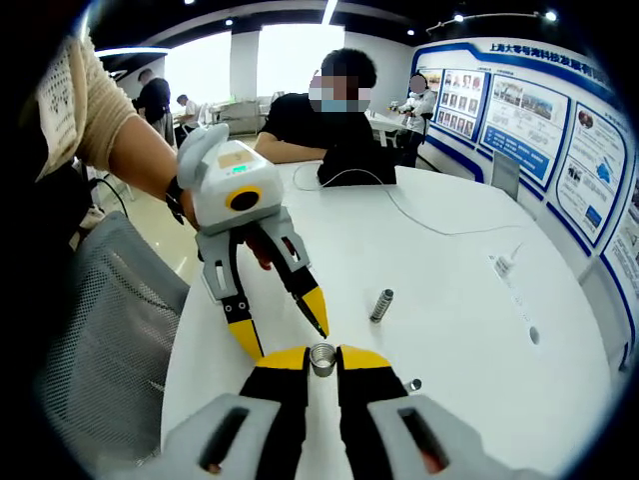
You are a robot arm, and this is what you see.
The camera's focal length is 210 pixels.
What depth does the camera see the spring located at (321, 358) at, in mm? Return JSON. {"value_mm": 119}
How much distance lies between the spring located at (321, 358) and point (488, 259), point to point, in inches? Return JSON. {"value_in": 17.5}
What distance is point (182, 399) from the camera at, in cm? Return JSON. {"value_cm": 15.0}
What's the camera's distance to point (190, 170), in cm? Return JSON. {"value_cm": 12.1}
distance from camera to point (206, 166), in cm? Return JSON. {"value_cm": 12.7}
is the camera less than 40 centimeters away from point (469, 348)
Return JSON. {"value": true}
